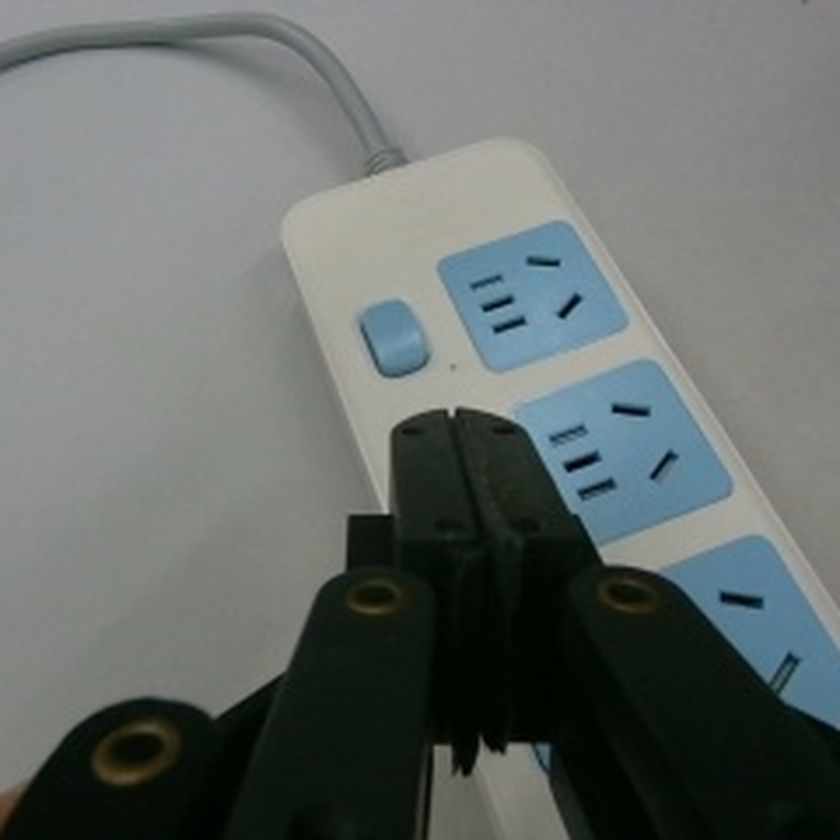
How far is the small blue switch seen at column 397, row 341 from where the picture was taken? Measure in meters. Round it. 0.17 m
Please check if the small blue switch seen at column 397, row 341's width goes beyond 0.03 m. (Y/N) N
